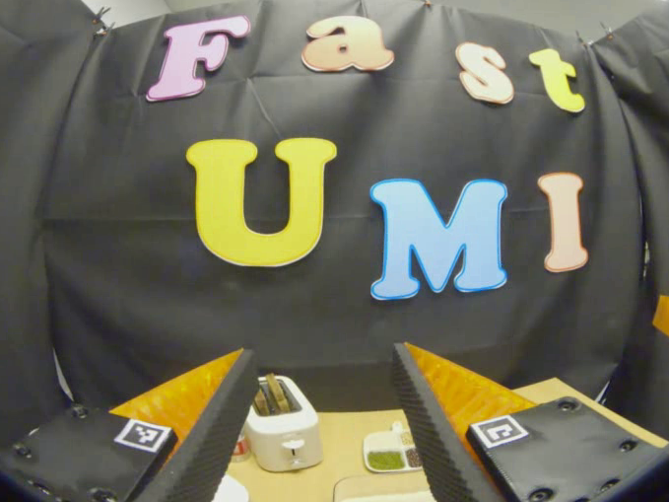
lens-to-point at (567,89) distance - 25.3 inches
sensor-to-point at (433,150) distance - 26.6 inches
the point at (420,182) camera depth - 26.9 inches
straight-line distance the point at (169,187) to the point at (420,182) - 23.0 inches
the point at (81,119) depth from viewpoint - 24.1 inches
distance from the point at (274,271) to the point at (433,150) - 19.1 inches
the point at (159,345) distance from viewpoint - 26.9 inches
